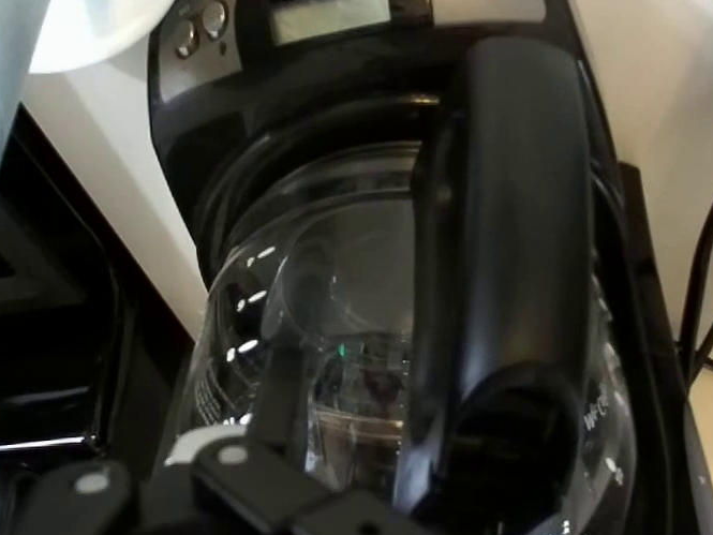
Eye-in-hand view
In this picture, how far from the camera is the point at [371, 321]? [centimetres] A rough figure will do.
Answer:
Around 23 cm.
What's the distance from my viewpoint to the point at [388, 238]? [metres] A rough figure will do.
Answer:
Around 0.23 m.
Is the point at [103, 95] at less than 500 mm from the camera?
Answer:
Yes.
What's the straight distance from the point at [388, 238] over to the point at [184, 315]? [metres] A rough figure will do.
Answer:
Around 0.24 m.
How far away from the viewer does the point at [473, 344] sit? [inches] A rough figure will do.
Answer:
Around 6 in.
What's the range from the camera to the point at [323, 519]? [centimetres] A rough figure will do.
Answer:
Around 9 cm.
